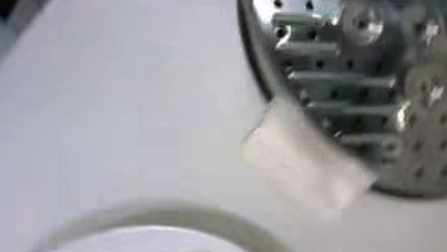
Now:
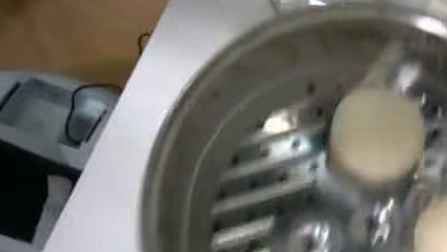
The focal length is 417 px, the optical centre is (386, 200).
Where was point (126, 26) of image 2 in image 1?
out of view
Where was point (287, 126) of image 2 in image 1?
out of view
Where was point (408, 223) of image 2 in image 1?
out of view
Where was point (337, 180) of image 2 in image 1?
out of view
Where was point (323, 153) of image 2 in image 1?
out of view
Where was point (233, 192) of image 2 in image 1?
out of view
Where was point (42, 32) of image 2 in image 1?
out of view
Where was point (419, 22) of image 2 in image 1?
out of view
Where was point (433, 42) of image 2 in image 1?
out of view
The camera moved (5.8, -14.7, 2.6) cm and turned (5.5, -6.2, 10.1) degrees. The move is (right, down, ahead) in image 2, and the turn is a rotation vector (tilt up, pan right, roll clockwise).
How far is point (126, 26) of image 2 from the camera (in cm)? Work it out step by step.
Match in image 1: out of view, so can't triangulate
Depth by eye ≈ 122.2 cm
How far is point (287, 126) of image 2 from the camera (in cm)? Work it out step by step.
Match in image 1: out of view, so can't triangulate
Depth by eye ≈ 34.8 cm
